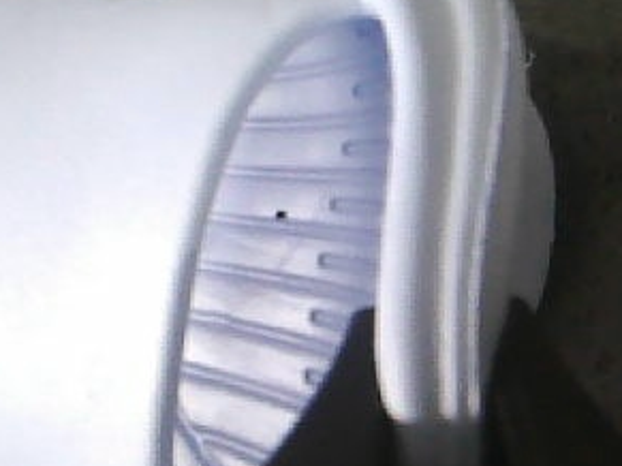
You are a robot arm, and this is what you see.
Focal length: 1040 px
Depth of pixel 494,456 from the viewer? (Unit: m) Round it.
0.09
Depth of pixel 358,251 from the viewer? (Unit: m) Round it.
0.17
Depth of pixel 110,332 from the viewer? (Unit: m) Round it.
0.14
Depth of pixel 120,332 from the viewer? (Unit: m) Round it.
0.13
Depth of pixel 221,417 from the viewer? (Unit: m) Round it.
0.18
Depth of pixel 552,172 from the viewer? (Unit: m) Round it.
0.21
